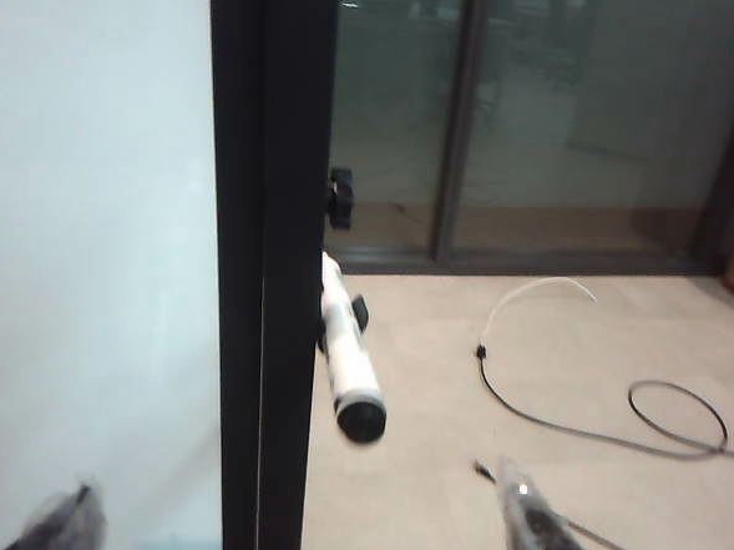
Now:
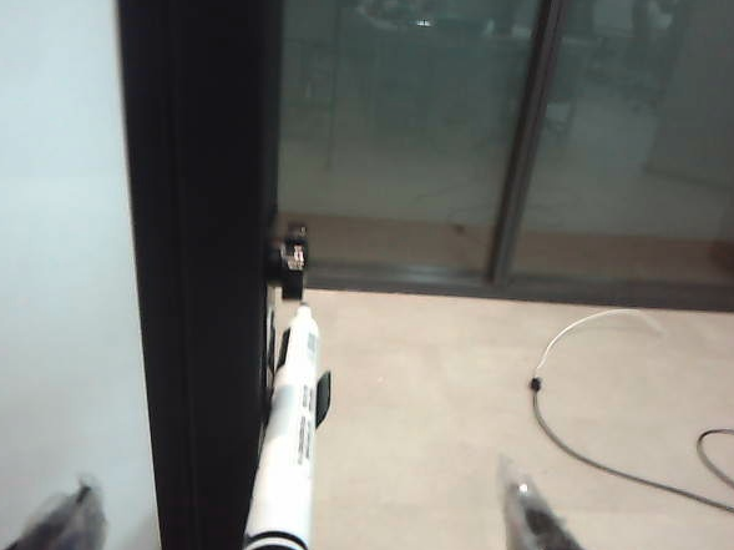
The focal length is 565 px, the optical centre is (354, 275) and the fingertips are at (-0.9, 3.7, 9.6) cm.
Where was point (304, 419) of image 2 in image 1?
[354, 324]
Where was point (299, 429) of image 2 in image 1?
[354, 330]
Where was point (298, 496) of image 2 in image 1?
[367, 370]
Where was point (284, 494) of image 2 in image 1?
[358, 369]
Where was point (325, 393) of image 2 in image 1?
[362, 309]
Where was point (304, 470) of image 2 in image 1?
[365, 355]
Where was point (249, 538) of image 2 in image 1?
[340, 399]
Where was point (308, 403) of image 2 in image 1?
[352, 314]
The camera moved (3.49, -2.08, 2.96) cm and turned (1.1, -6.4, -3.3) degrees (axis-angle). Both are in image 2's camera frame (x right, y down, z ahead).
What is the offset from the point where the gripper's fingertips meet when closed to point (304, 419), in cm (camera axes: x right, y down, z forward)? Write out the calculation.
Match in image 1: (354, 324)
Lens distortion: small
With the camera's turn undone = (354, 324) rotated by (-1.1, 6.4, 3.3) degrees = (414, 337)
Shift in x = 414 − 304 = 110 px
Pixels from centre = 414 − 354 = 60 px
Depth = (focal length × move right − pixels from centre × move ahead) / shift = (565 × 3.49 − 60 × 2.96) / 110 = (1971.85 − 177.6) / 110 = 1794.25 / 110 = 16.3 cm
Right of the camera = (x − centre x) × depth / focal length = (304 − 354) × 16.3 / 565 = -1.4 cm
Down from the camera = (y − centre y) × depth / focal length = (419 − 275) × 16.3 / 565 = 4.2 cm
From the fingertips = (right, down, depth) − fingertips = (-1.4, 4.2, 16.3) − (-0.9, 3.7, 9.6) = (-0.5, 0.5, 6.7) cm
Would closing now pinch that exact spot? no
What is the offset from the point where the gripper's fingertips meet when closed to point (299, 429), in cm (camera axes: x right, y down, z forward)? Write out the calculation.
Match in image 1: (354, 330)
Lens distortion: small
With the camera's turn undone = (354, 330) rotated by (-1.1, 6.4, 3.3) degrees = (414, 343)
Shift in x = 414 − 299 = 115 px
Pixels from centre = 414 − 354 = 60 px
Depth = (focal length × move right − pixels from centre × move ahead) / shift = (565 × 3.49 − 60 × 2.96) / 115 = (1971.85 − 177.6) / 115 = 1794.25 / 115 = 15.6 cm
Right of the camera = (x − centre x) × depth / focal length = (299 − 354) × 15.6 / 565 = -1.5 cm
Down from the camera = (y − centre y) × depth / focal length = (429 − 275) × 15.6 / 565 = 4.3 cm
From the fingertips = (right, down, depth) − fingertips = (-1.5, 4.3, 15.6) − (-0.9, 3.7, 9.6) = (-0.6, 0.6, 6.0) cm
Would closing now pinch that exact spot? no
